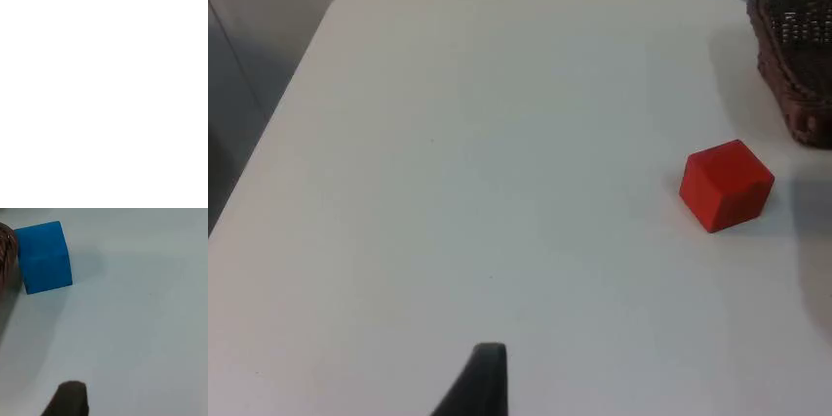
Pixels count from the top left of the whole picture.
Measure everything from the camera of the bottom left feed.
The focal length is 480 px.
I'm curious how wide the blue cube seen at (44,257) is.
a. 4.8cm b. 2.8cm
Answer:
a.
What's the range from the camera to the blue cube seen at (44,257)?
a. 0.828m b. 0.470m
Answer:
b.
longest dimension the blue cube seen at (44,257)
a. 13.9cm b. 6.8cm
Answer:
b.
